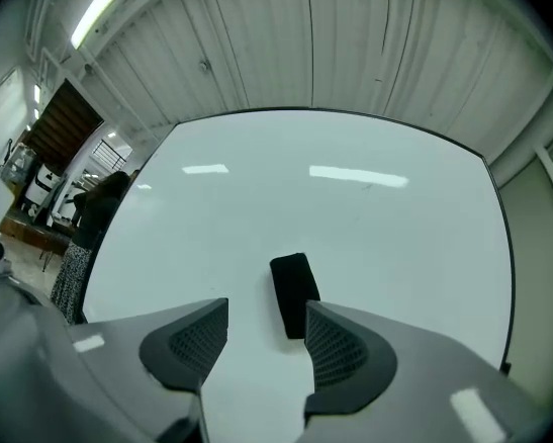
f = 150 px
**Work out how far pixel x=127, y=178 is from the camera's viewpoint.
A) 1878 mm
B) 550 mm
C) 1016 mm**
C) 1016 mm

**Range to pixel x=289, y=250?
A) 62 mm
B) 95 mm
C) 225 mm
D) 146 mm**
C) 225 mm

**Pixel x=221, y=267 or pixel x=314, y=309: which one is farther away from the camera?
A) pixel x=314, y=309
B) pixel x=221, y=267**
B) pixel x=221, y=267

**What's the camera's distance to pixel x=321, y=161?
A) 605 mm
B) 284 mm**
B) 284 mm

